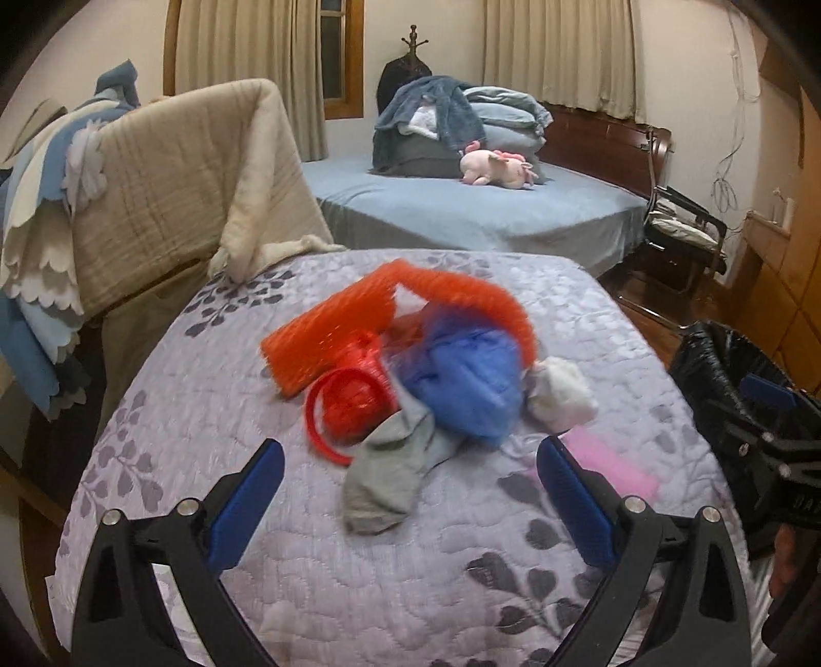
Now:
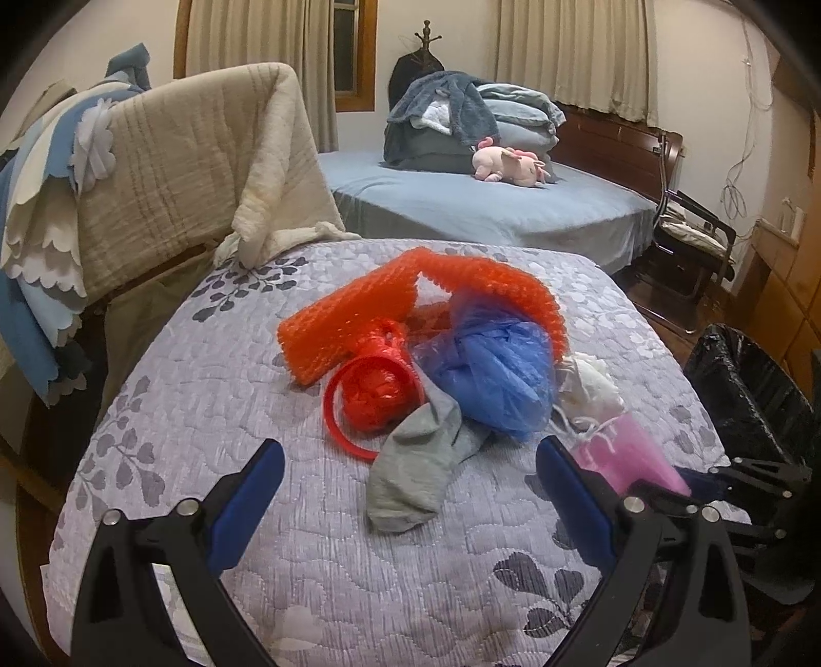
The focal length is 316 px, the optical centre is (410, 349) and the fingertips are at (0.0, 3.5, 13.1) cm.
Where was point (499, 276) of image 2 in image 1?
[465, 288]
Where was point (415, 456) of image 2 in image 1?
[388, 461]
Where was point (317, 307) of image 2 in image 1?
[297, 323]
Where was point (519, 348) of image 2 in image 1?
[485, 356]
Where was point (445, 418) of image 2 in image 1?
[416, 425]
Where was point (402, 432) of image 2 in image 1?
[374, 439]
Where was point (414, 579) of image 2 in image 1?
[391, 575]
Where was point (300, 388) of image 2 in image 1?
[285, 399]
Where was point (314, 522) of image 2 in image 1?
[298, 523]
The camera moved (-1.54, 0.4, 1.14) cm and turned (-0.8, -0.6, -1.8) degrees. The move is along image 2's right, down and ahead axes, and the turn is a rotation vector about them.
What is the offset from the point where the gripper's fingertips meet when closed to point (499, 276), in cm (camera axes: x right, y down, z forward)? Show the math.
Same point in image 1: (465, 288)
Lens distortion: too large to triangulate
Depth ≈ 18.2 cm
Right of the camera ≈ 5.4 cm
Down from the camera ≈ -4.4 cm
From the fingertips = (right, down, depth) - fingertips = (5.4, -4.4, 18.2) - (0.0, 3.5, 13.1) = (5.4, -7.9, 5.1) cm
If I closed now, would that point be between the fingertips? no
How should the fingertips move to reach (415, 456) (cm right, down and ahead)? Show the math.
Same point in image 1: (388, 461)
Lens distortion: too large to triangulate
Depth ≈ 15.8 cm
Right of the camera ≈ 0.2 cm
Down from the camera ≈ 5.6 cm
From the fingertips = (right, down, depth) - fingertips = (0.2, 5.6, 15.8) - (0.0, 3.5, 13.1) = (0.2, 2.1, 2.7) cm
If I closed now, would that point be between the fingertips? no
